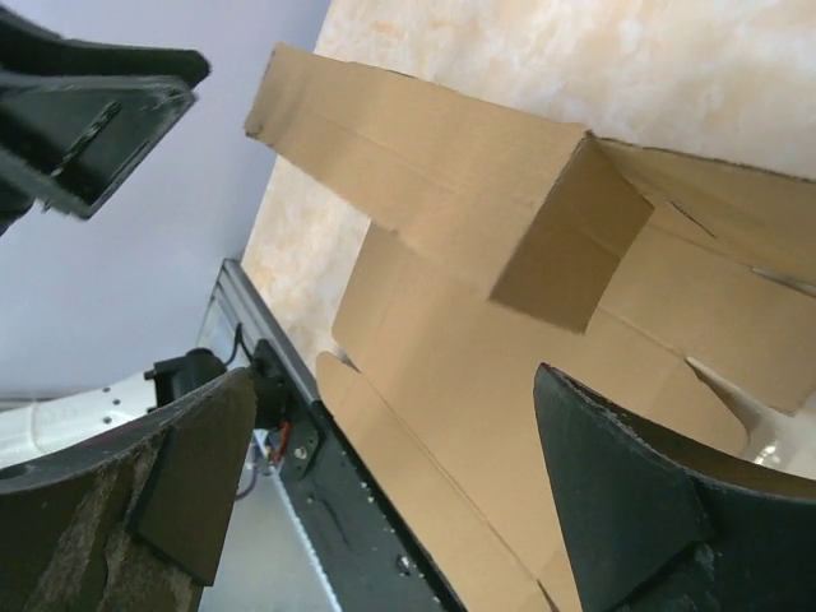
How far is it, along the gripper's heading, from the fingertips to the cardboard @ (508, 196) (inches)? approx. 2.1 inches
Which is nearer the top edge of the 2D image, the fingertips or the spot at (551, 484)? the fingertips
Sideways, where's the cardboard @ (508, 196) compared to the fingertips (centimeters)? 3.7 centimeters to the right
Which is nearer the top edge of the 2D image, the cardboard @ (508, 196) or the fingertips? the cardboard @ (508, 196)
